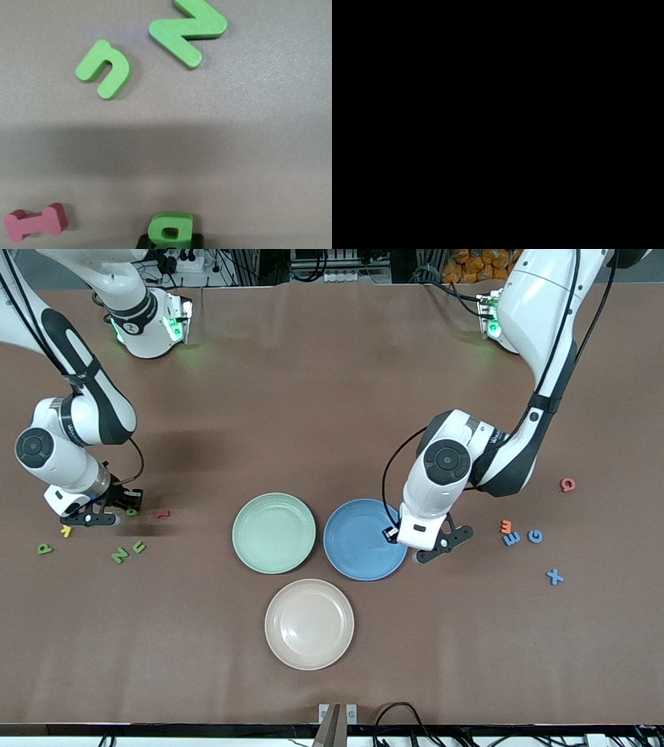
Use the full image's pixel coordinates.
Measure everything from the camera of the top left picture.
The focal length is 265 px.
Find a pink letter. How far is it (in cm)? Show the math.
Location: (35, 222)
Edges: (5, 228), (66, 217)
Apparent size = √((66 − 5)² + (228 − 217)²) = 62 px
Real size ≈ 3.3 cm
Distance = focal length × real size / apparent size = 265 × 3.3 / 62 = 14.1 cm
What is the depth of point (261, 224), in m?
0.152
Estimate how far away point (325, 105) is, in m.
0.141
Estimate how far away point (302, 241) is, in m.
0.153
